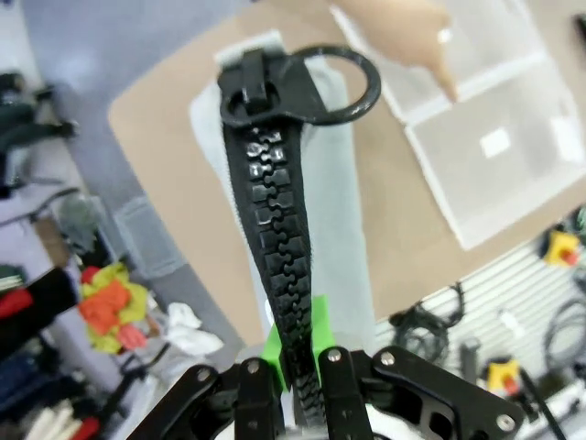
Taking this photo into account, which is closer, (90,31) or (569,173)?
(569,173)

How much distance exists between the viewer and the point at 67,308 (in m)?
1.31

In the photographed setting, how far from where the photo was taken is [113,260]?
1412 millimetres

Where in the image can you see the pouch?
[342,229]

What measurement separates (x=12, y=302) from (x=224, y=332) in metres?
0.99

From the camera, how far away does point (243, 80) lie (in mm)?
108

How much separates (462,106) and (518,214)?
0.22 m

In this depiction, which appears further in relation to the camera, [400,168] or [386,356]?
[400,168]

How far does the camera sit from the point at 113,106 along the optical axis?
0.50 metres

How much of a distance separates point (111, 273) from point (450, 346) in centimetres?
135.2

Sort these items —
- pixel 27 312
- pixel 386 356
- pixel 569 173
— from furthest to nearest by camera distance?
1. pixel 27 312
2. pixel 569 173
3. pixel 386 356

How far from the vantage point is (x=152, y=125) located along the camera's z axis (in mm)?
505

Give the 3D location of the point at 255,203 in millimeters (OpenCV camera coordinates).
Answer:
(-11, -8, 110)

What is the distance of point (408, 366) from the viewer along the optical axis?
96 millimetres

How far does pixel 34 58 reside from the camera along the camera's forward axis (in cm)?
123.0

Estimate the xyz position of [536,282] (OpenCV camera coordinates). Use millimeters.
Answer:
(626, 140, 663)

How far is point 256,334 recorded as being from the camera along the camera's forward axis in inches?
23.41

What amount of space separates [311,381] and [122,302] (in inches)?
57.63
